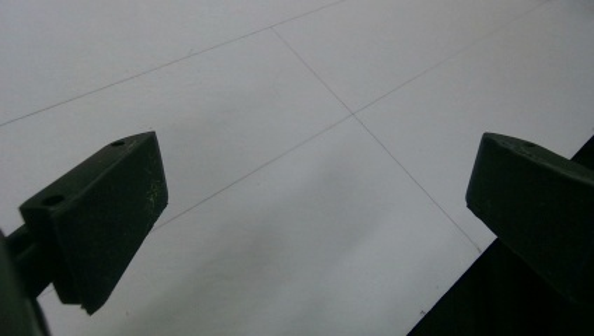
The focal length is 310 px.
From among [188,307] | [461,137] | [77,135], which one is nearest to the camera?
[188,307]

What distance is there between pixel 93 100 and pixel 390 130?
0.581 feet

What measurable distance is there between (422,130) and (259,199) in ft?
0.380

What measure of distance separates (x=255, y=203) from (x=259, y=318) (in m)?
0.054

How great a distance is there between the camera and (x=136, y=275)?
0.133 m

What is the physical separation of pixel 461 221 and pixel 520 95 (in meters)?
0.128

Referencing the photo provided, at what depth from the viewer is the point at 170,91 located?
0.182 m

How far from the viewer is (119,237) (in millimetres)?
68

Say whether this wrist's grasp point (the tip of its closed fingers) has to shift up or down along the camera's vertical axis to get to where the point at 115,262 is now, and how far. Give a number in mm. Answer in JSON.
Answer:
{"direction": "down", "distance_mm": 25}

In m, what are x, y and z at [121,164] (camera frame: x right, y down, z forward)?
(-0.039, -0.001, 0.068)

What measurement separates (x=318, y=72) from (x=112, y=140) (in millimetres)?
132

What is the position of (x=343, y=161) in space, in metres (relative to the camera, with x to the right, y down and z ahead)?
(0.027, -0.004, 0.178)

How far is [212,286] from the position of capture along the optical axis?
13.6cm

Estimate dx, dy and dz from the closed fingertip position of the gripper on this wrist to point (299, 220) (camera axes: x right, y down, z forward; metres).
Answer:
(-0.004, 0.032, 0.049)

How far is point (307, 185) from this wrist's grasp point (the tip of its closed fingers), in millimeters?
61

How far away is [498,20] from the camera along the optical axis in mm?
270

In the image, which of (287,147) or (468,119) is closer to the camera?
(287,147)

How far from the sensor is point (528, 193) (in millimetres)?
73

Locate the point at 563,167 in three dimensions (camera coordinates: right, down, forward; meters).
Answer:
(0.059, 0.000, 0.067)

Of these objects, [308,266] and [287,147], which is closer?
[308,266]

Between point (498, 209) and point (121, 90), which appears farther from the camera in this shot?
point (121, 90)

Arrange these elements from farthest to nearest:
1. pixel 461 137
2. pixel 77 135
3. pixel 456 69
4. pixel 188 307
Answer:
pixel 456 69 > pixel 461 137 > pixel 77 135 > pixel 188 307

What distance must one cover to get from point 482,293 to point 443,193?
0.055 meters

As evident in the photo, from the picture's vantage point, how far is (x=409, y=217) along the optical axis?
167mm

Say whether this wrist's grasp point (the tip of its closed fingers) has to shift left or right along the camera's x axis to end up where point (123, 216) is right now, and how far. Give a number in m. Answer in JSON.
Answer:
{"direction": "left", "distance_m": 0.044}

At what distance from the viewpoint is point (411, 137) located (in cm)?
19.4

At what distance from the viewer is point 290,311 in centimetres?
13.6
